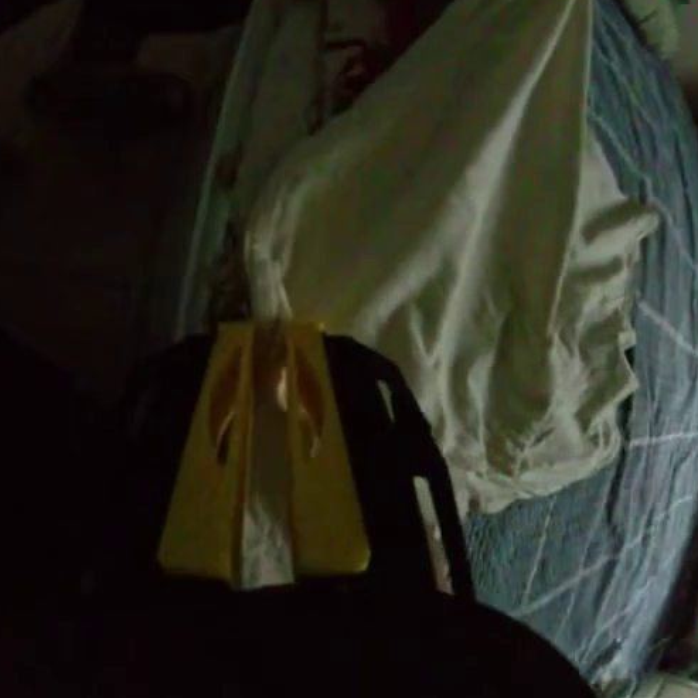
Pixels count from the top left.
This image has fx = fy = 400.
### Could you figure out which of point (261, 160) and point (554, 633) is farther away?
point (554, 633)

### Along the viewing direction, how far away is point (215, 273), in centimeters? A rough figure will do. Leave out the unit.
21

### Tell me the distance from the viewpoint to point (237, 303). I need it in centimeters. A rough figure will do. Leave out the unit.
21

